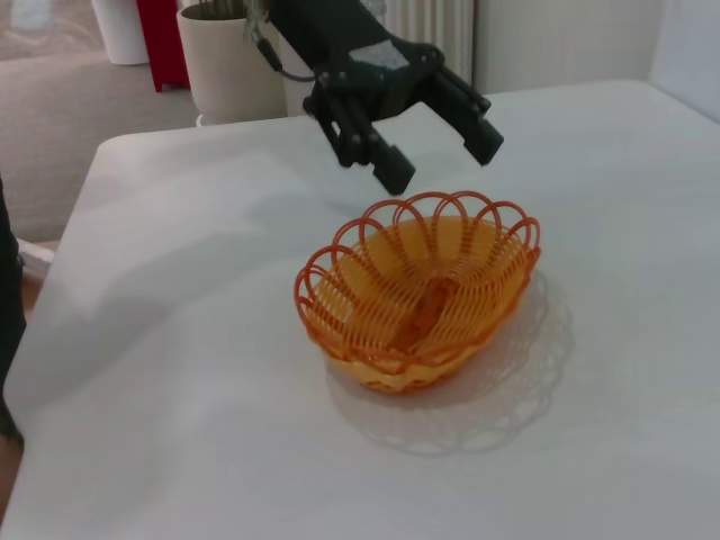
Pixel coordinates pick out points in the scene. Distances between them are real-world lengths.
Prompt: How distant is the spot at (515, 339) from the spot at (654, 415)? A rough figure will do.
Response: 8 cm

Prompt: What margin of depth does the spot at (497, 164) have over the spot at (173, 297)? A rough figure will do.
Response: 14 cm

Prompt: Which of the spot at (515, 339) or the spot at (41, 105) is the shorter distance from the camera?
Response: the spot at (515, 339)

Prompt: When you look at this picture and think about how far things are from the camera, which would you say is nearer, the spot at (654, 415) or the spot at (30, 113)?
Response: the spot at (654, 415)

Prompt: Tell me the distance between the spot at (41, 105) and the spot at (30, 113). A rough figure will do.
Response: 7 cm

